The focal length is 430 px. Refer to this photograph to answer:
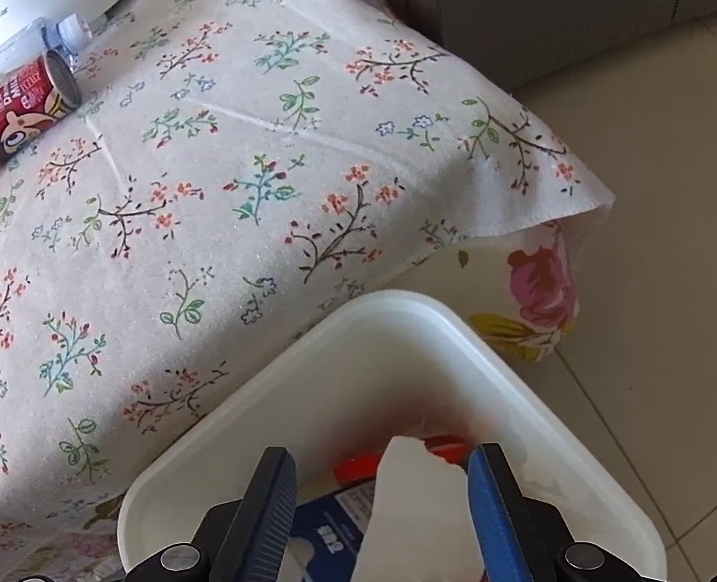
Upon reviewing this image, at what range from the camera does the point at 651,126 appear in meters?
0.533

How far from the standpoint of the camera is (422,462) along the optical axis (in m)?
0.314

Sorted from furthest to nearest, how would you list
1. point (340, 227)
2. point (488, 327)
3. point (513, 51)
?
point (513, 51), point (488, 327), point (340, 227)

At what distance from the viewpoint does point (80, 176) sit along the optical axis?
265 mm

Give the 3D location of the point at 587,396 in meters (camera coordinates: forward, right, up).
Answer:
(0.421, 0.215, -0.097)

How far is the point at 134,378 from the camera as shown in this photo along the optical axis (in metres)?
0.219

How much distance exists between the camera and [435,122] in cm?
23.2

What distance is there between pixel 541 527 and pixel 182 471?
21.9 cm

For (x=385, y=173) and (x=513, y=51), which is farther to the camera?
(x=513, y=51)

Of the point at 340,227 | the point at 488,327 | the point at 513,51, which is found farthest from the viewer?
the point at 513,51

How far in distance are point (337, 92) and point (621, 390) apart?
367 millimetres

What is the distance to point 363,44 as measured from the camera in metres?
0.267

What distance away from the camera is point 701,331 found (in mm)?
428

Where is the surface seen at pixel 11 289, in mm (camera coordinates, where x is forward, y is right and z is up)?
(242, -207, 4)

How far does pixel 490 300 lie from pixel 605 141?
376 mm

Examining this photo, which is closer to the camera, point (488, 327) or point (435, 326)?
point (435, 326)

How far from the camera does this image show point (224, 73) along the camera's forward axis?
28.0 cm

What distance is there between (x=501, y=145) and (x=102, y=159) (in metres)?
0.231

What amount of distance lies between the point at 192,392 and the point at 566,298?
0.776 feet

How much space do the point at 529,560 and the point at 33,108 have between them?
0.359 metres

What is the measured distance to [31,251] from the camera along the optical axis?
25.1 centimetres

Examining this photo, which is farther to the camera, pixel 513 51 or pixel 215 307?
pixel 513 51

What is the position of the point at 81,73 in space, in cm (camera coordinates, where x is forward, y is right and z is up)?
(31.7, -21.8, 17.3)
